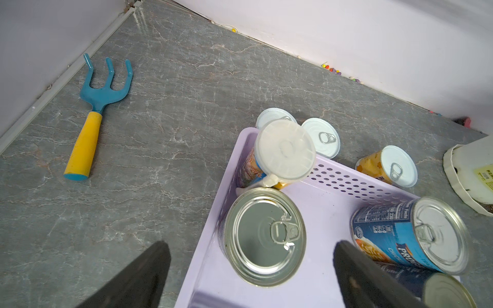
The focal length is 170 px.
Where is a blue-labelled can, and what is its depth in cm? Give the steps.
Location: (264, 234)
Edges: (228, 260), (300, 213)
Size in the image = sqrt((300 - 228)**2 + (260 - 213)**2) = 86 px
Actual size ~ 7.8 cm
Distance = focal length * actual size / size in the image = 170 * 7.8 / 86 = 15.4 cm
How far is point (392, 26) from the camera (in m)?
0.389
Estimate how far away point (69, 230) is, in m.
0.231
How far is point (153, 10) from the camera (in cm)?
41.7
